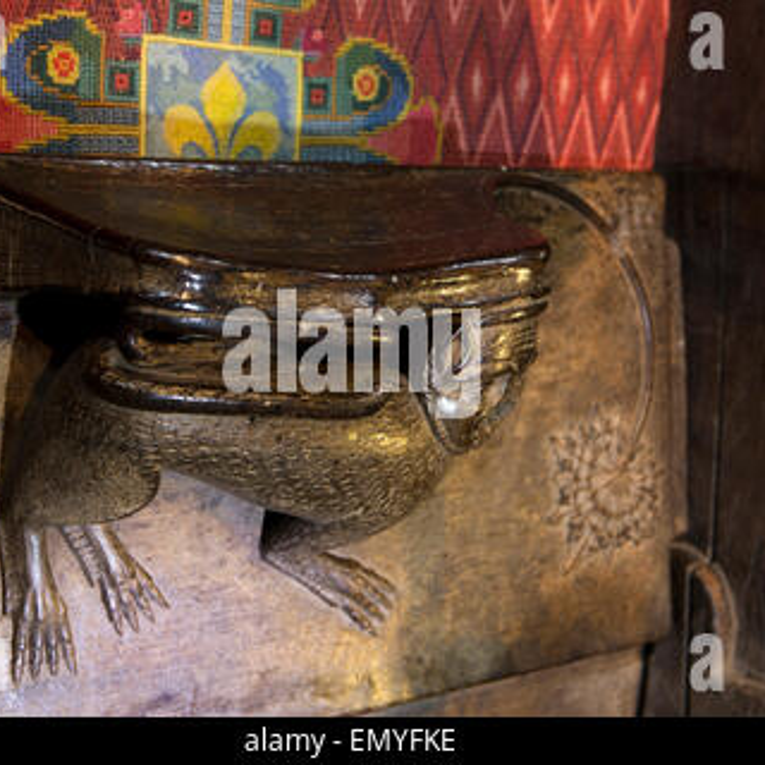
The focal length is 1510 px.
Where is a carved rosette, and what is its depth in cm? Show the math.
Position in the image: (603, 486)
Edges: (594, 414), (610, 551)
Size in the image = sqrt((610 - 594)^2 + (551 - 414)^2) = 138 px
True size: about 8.5 cm
Depth = focal length * true size / size in the image = 1510 * 8.5 / 138 = 93.0 cm
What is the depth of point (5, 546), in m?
0.766
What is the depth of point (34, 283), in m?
0.751
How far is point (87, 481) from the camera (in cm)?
73.6
